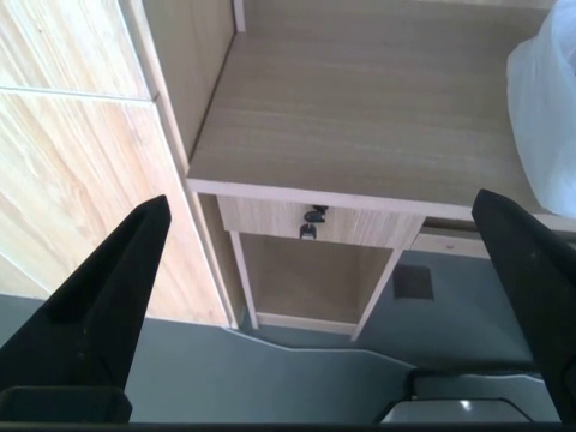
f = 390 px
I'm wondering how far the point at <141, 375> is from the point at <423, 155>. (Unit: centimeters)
91.7 cm
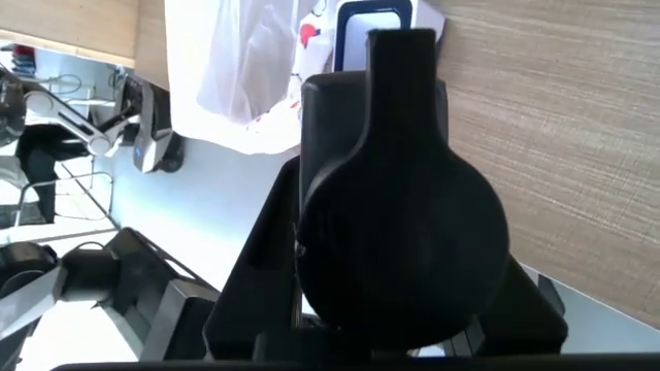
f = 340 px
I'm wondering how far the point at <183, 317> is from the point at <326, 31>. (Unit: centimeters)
40.0 cm
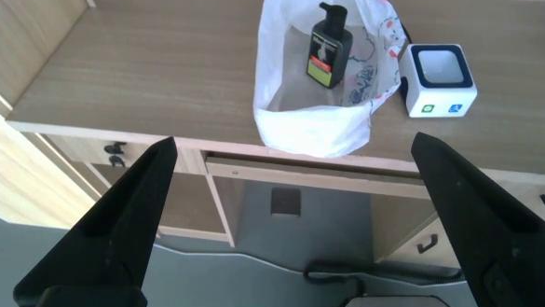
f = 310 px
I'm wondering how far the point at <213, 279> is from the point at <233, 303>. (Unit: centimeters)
10.3 cm
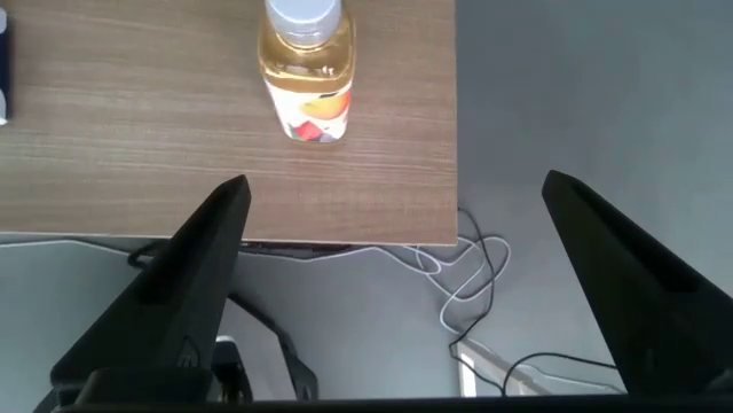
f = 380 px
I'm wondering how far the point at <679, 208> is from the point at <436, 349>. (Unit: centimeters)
90.3 cm
